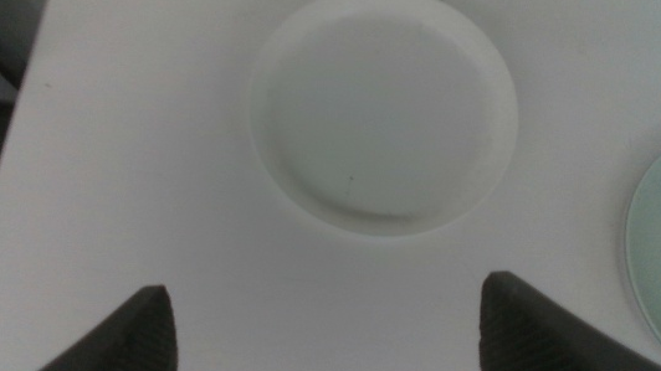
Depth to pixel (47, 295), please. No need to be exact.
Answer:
35 cm
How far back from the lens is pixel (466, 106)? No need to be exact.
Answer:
40 cm
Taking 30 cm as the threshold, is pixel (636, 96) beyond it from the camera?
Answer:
Yes
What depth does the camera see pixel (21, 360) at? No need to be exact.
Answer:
34 cm
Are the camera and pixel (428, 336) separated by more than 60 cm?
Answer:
No
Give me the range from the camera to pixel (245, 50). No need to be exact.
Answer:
40 cm
